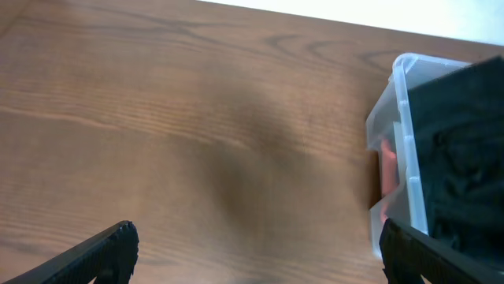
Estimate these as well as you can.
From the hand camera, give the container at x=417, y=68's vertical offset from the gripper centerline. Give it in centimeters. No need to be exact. 1 cm up.
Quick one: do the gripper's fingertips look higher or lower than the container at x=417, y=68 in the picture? Lower.
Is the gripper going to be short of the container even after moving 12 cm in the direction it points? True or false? True.
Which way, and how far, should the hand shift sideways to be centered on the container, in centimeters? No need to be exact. 23 cm to the right.
